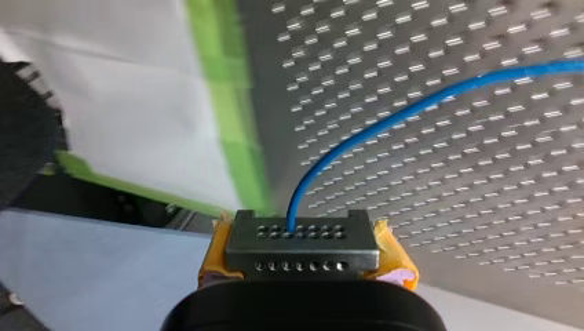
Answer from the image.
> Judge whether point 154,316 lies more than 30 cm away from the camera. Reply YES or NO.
YES
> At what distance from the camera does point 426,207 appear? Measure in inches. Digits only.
13.8
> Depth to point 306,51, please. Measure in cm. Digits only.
28.7
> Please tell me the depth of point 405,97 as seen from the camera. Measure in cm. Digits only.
28.2
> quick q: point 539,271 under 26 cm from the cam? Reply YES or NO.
NO
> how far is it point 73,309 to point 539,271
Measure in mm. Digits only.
716
